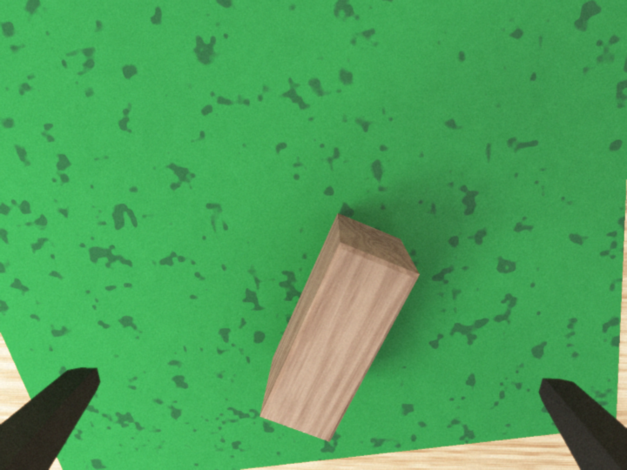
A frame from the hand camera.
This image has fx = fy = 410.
Q1. Of the two, pixel (223,370) and the block at (337,327), which is closest to the camera?
A1. the block at (337,327)

Q2. Of the two, pixel (297,157) and pixel (375,433), which is closest to the camera?
A2. pixel (297,157)

Q3. Of the two, pixel (287,389) and pixel (597,268), which is closest to the camera?
A3. pixel (287,389)

Q4. Distance from camera to pixel (303,95): does it exceed 3 inches? (yes/no)
A4. yes

Q5. Find the distance between pixel (111,138) and the camera. Round it.
A5. roughly 6 inches

Q6. Measure how far the block at (337,327) and pixel (303,95) are from each other. Round it.
A6. roughly 3 inches

